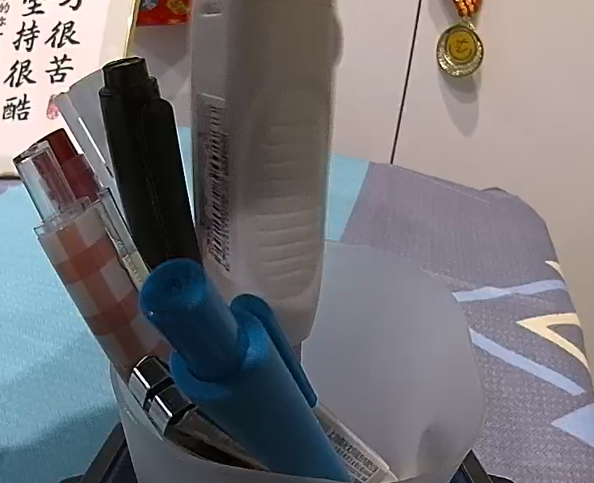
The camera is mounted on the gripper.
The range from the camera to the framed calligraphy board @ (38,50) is 34.6 cm.
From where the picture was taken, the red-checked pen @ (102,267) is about 6.7 cm away.
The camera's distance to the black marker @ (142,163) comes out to 7.3 cm.
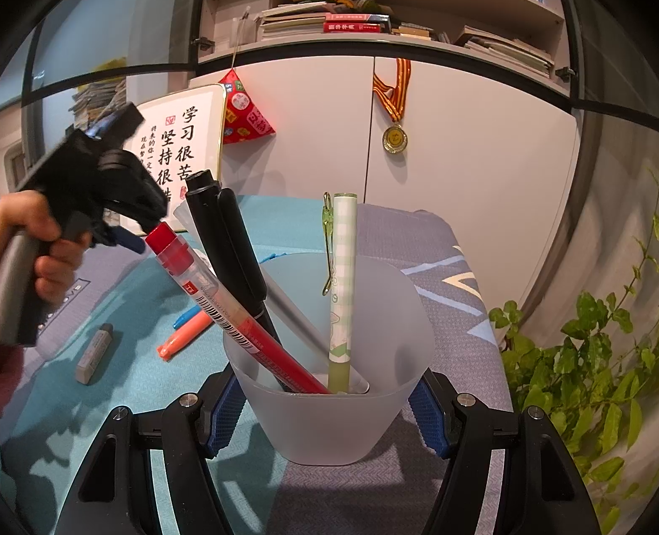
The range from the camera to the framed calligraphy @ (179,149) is 31.6 cm.
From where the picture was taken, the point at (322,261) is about 11.2 cm away.
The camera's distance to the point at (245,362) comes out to 9.0 cm.
